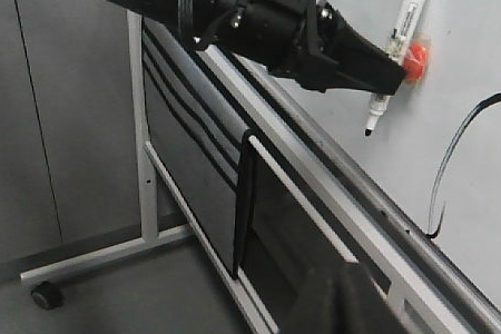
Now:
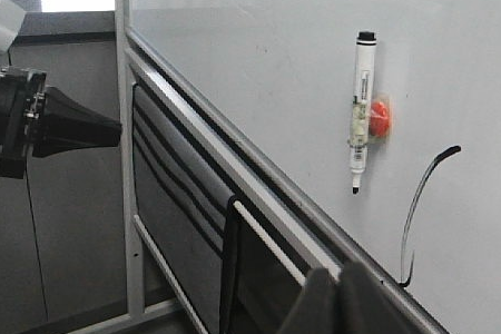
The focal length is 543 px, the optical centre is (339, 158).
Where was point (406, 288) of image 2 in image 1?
[434, 240]
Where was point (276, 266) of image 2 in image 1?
[293, 204]
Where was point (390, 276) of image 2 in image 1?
[417, 227]
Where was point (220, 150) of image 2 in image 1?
[235, 81]
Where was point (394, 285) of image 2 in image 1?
[421, 236]
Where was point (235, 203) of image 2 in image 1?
[250, 137]
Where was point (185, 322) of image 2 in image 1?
[198, 246]
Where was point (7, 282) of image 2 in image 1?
[20, 204]
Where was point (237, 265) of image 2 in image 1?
[252, 200]
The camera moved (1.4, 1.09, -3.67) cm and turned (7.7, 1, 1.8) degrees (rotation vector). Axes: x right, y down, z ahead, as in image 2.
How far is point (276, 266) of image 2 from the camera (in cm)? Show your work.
In image 1: (293, 204)
Lens distortion: small
Corrected for the turn = (293, 204) rotated by (-7.7, -1, -1.8) degrees = (285, 281)
Disparity in y = 281 - 266 = 15 px
Pixels from centre = 281 - 158 = 123 px
Depth = (focal length * move down - pixels from centre * move ahead) / disparity = (543 * 1.09 - 123 * (-3.67)) / 15 = (591.87 - (-451.41)) / 15 = 1043.28 / 15 = 69.6 cm
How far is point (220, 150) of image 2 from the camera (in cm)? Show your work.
In image 1: (235, 81)
Lens distortion: small
Corrected for the turn = (235, 81) rotated by (-7.7, -1, -1.8) degrees = (225, 158)
Disparity in y = 158 - 150 = 8 px, too small to triangulate
Depth by eye: about 71.5 cm
